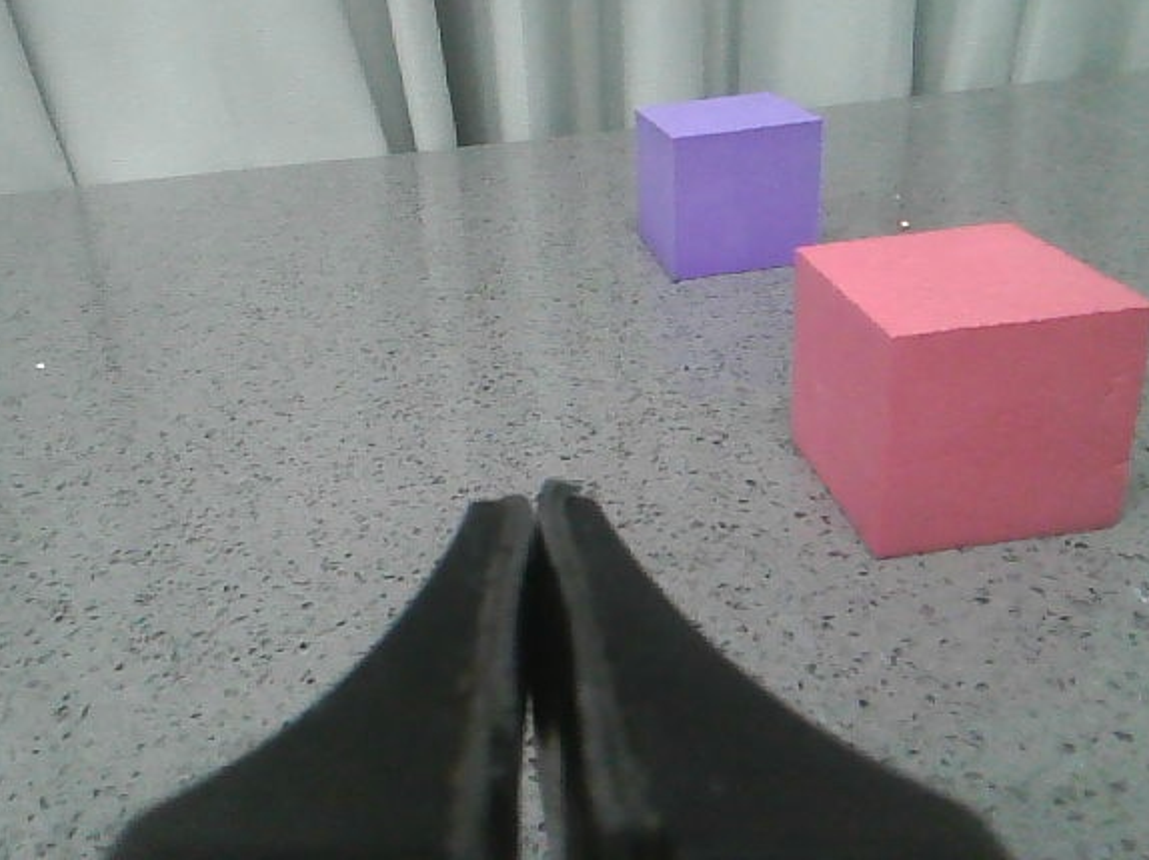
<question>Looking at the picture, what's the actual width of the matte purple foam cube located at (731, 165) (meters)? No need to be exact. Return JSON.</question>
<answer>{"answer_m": 0.08}</answer>
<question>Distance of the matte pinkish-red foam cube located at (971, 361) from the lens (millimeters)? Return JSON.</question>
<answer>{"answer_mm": 215}</answer>
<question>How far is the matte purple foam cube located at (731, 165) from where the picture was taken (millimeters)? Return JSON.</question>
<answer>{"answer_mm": 383}</answer>
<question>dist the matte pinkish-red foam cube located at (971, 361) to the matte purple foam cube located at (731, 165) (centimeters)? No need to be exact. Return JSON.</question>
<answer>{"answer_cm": 18}</answer>
